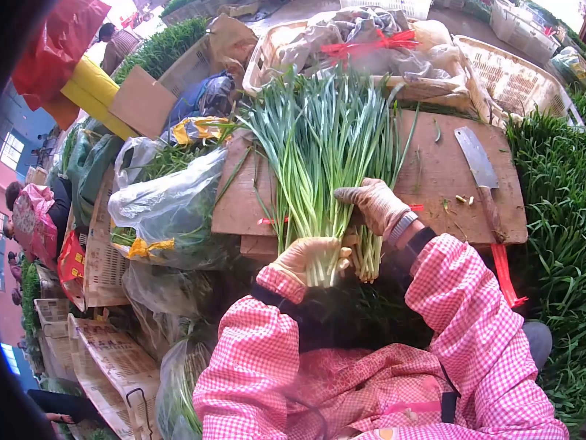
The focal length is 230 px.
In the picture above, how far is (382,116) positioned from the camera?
1.453ft

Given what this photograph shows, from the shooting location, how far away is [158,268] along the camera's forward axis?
0.733 metres

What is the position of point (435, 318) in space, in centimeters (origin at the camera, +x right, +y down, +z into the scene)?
(17.1, 12.4, 21.7)

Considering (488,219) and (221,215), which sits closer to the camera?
(488,219)

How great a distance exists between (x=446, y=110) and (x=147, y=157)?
90.7 cm

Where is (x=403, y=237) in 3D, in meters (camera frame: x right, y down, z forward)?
(0.143, 0.023, 0.269)

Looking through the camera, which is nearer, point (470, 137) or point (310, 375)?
point (310, 375)

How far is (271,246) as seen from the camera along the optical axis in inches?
18.60

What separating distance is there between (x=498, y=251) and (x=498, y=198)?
0.404 feet

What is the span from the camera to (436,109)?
0.445m

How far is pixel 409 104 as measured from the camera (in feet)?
1.525

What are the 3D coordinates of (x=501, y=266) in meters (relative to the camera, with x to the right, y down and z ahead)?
(0.444, 0.105, 0.323)

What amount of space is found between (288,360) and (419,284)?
201mm

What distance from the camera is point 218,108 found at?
67.2 centimetres

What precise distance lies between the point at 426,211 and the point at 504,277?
0.815 ft

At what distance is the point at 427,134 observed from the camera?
426mm

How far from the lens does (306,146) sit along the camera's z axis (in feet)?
1.395

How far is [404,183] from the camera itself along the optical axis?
0.415 metres

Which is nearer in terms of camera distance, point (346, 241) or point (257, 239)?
point (346, 241)

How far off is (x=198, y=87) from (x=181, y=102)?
8.4cm

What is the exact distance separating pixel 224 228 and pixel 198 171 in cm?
14.4
